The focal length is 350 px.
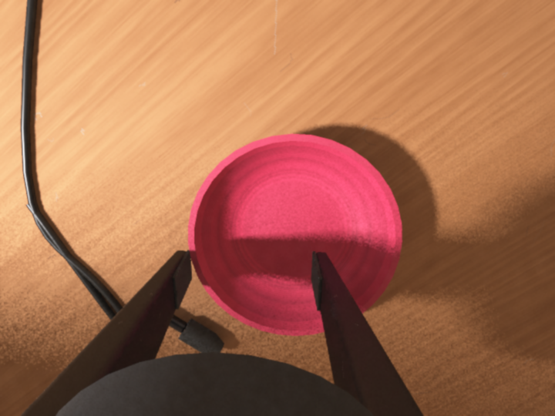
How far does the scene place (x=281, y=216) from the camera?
17.8 cm

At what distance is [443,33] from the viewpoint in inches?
6.16

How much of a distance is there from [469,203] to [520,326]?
0.079m

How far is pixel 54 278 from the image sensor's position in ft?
0.649

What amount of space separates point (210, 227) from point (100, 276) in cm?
7.7

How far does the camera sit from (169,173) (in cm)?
17.9

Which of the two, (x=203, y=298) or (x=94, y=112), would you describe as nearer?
(x=94, y=112)

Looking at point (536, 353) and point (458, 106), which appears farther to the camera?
point (536, 353)

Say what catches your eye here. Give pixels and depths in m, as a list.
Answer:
- plug (196, 335): 0.190 m
- bowl (289, 219): 0.178 m

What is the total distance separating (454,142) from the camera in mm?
168

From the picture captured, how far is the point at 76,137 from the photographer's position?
0.176 m

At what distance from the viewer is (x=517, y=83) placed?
6.32 inches

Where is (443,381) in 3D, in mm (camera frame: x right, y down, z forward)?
(97, 101, 203)

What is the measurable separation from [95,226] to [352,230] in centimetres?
13.7

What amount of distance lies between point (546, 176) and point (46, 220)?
257 millimetres

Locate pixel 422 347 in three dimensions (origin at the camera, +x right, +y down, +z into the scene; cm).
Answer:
(8.2, 7.9, 19.8)

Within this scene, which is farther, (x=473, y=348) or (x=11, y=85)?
(x=473, y=348)

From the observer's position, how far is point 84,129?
17.5 cm
